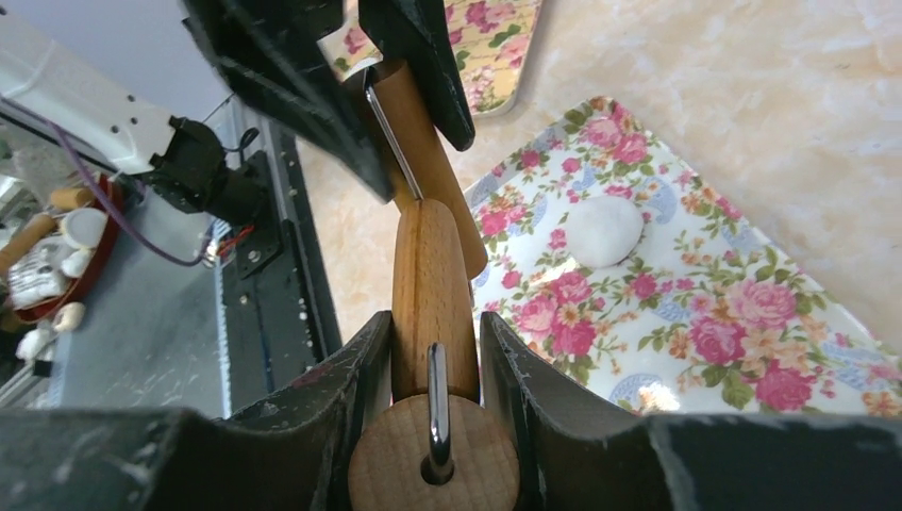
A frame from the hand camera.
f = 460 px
If someone behind the camera can't find the dough ball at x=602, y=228, should I say check to the right or left of the wooden roller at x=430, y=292?
Answer:
Right
Suppose the wooden roller and the dough ball swapped spots. In the image, which side of the dough ball would the wooden roller then be on: left or right?
Answer:
Right
